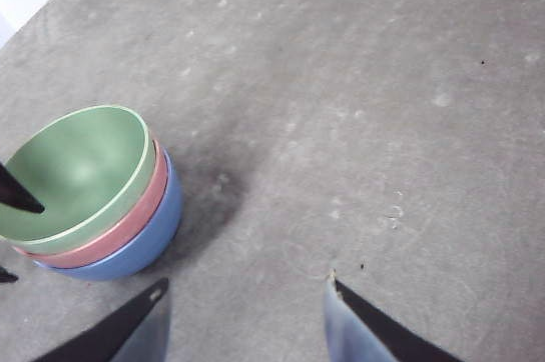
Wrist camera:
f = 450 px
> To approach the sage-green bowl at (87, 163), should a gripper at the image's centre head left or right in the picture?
left
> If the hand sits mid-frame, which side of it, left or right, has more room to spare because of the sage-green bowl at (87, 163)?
right
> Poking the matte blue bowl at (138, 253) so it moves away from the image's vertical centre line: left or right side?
right
